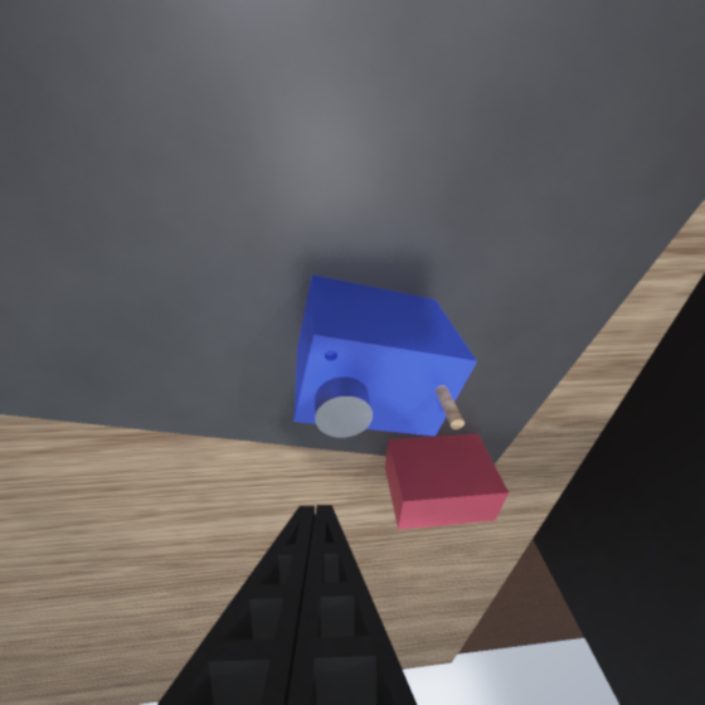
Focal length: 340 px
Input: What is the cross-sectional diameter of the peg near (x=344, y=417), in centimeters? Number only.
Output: 2.5
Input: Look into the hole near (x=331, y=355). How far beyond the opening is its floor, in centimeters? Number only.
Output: 0.4
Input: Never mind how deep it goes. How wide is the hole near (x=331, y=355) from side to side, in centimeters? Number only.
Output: 0.5
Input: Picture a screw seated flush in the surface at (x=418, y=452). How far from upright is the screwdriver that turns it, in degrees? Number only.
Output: 90
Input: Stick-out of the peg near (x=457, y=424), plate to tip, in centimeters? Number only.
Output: 2.2
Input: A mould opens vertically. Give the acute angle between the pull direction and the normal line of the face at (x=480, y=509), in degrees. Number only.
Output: 0
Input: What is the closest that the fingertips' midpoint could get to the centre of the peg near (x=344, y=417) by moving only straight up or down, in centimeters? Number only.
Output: 1.3
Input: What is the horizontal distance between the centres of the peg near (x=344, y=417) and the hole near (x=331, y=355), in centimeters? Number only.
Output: 2.4
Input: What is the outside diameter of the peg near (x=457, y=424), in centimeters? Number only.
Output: 0.6
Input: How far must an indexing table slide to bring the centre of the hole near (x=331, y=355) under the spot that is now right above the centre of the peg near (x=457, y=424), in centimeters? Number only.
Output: 5.6
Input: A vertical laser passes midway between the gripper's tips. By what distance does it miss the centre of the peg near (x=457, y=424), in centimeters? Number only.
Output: 5.9
